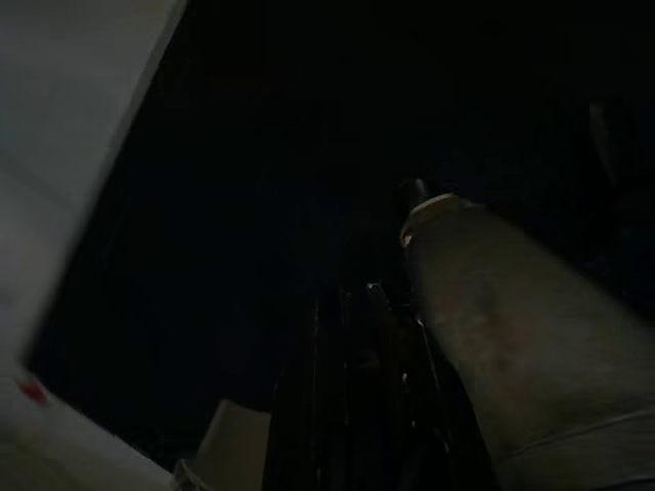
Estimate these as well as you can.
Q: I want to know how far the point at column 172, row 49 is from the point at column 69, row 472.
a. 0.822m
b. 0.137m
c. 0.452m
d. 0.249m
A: a
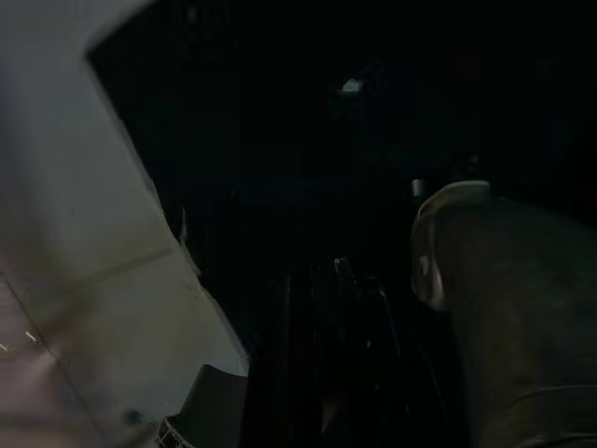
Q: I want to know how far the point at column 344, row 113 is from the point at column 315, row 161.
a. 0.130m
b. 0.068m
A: b
